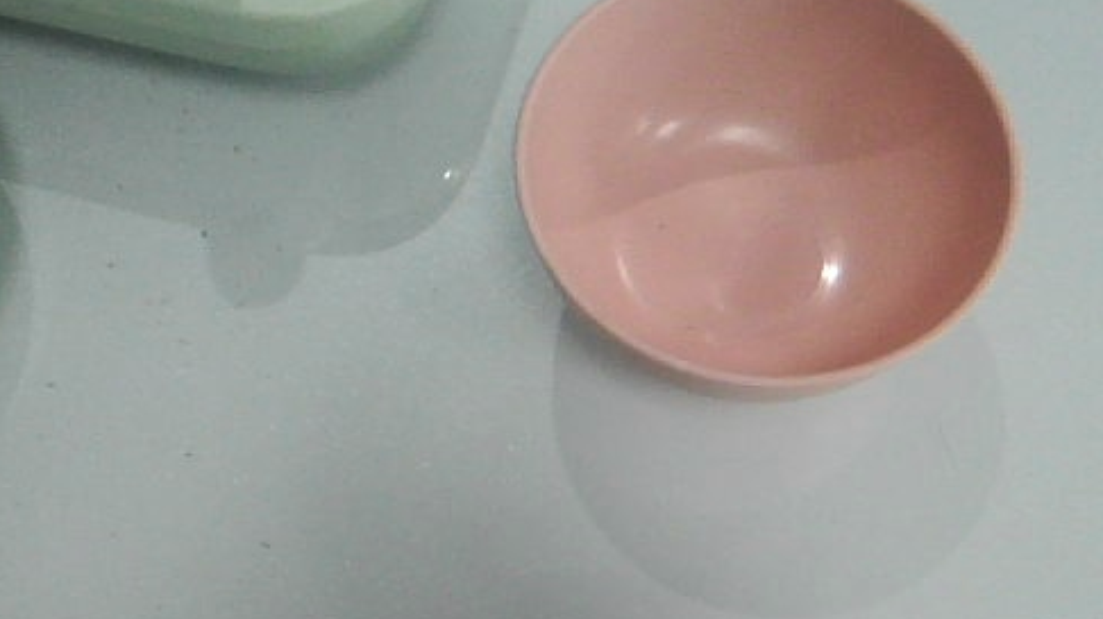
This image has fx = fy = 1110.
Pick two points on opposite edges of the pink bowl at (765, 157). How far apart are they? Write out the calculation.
True size: about 13.3 cm
Edges: (529, 93), (1001, 250)
Size in the image = sqrt((1001 - 529)^2 + (250 - 93)^2) = 497 px
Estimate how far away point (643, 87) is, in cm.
34.2
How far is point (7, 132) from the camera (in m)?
0.371
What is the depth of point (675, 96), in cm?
34.7
